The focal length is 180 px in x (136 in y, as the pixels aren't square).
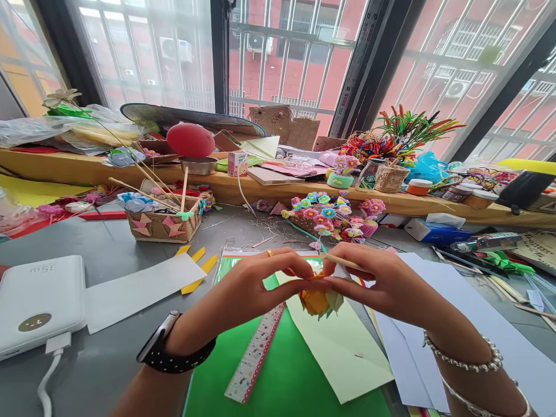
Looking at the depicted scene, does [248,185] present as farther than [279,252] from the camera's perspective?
Yes

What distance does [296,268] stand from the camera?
0.17 metres

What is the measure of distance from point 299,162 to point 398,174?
36.9 centimetres

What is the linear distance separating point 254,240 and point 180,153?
0.37m

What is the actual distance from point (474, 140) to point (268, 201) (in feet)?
4.12

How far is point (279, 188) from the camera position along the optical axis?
53.6cm

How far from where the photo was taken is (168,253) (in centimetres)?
37.2

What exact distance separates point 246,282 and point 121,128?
0.87 m

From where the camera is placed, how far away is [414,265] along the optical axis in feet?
1.38

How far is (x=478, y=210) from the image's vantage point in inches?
20.07

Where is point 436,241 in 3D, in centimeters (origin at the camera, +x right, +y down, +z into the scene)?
(48.2, 13.3, 52.4)

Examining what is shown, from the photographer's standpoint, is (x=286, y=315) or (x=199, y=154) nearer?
(x=286, y=315)

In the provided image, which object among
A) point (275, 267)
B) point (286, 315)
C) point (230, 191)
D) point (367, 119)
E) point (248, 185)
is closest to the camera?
point (275, 267)

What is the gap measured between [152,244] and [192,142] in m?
0.34

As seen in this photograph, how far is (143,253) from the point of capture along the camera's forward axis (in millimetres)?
372

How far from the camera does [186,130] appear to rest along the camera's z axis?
46.5 centimetres

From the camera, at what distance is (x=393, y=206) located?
0.57 metres

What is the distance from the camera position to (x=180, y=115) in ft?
2.57

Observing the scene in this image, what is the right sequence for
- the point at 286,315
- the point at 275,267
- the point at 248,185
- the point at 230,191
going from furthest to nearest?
the point at 230,191, the point at 248,185, the point at 286,315, the point at 275,267

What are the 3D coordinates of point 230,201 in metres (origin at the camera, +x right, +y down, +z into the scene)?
(-0.151, -0.033, 0.610)

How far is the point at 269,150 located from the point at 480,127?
3.725 feet

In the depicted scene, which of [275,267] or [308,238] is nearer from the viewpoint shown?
[275,267]

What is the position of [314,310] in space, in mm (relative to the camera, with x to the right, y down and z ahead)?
(35, 128, 174)
